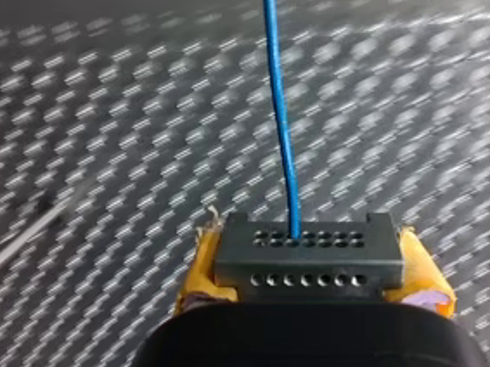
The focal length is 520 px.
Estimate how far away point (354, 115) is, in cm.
29.0
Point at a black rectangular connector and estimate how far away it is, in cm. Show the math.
Pixel: (340, 263)
Edge pixels: (217, 257), (400, 257)
Size in the image = 400 - 217 = 183 px
True size ≈ 4.0 cm
Distance from the camera = focal length · true size / size in the image = 520 · 4.0 / 183 = 11.4 cm
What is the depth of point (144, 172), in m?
0.316
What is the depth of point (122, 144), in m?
0.310
